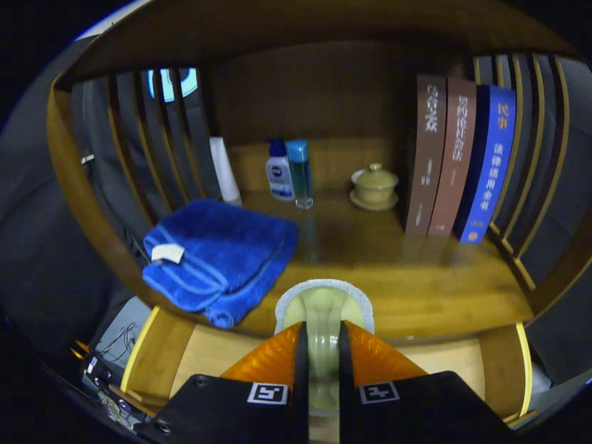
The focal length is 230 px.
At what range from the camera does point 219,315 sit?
222 mm

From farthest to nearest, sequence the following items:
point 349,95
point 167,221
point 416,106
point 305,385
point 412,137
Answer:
1. point 349,95
2. point 167,221
3. point 412,137
4. point 416,106
5. point 305,385

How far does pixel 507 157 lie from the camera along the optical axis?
0.19 m

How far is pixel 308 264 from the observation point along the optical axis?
0.30 meters

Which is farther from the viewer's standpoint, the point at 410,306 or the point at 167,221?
the point at 167,221

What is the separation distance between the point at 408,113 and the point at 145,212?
47.2 cm

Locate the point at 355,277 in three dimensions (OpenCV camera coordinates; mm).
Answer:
(72, 78, 270)

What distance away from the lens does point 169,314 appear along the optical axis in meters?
0.30

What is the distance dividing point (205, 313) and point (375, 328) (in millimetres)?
192

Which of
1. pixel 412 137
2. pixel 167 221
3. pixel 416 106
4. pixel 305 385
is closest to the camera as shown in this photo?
pixel 305 385

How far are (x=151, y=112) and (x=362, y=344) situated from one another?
0.42 meters

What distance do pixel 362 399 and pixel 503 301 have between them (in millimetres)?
262

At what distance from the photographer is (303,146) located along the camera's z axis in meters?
0.35

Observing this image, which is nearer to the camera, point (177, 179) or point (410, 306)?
point (410, 306)

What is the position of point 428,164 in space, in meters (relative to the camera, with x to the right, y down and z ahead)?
(0.162, -0.084, 0.249)

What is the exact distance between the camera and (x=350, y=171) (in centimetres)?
44.6

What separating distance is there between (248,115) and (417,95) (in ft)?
1.07

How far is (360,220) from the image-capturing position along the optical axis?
371 millimetres

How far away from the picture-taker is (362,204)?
0.38m

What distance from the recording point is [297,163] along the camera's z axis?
37.1cm

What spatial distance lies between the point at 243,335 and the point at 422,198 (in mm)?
366

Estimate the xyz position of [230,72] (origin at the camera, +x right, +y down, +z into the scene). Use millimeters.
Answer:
(-143, -341, 360)

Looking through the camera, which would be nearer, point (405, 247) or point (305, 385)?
point (305, 385)
